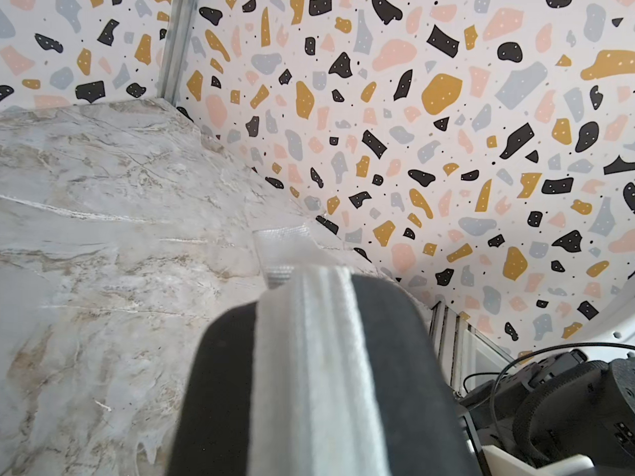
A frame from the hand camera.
Give me the depth of the surface at (140,446). [cm] No need to be exact. Tell me briefly. Answer: About 30 centimeters from the camera.
The surface at (85,217) vs the surface at (615,287): is the first one nearer the camera? (yes/no) Answer: yes
Which is the far one, the surface at (103,410) or the surface at (448,102)? Answer in a sentence. Answer: The more distant is the surface at (448,102).
How far into the scene is the surface at (169,156), counting from the camera, in cm? No need to be exact. Answer in a sentence. Answer: The camera is 62 centimeters from the surface at (169,156).
Work out how far the surface at (85,217) is from the surface at (160,227). [cm] No need to be exact. Tell me briefly. Answer: Approximately 9 centimeters.
